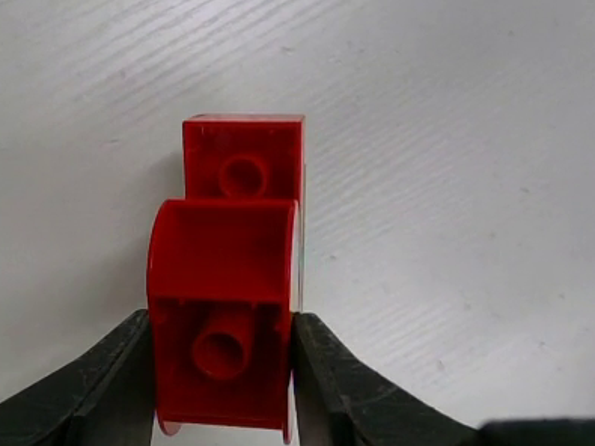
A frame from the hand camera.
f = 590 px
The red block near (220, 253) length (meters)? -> About 0.055 meters.
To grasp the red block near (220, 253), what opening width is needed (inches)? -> About 1.3 inches.
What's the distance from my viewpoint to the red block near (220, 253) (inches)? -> About 5.4 inches.
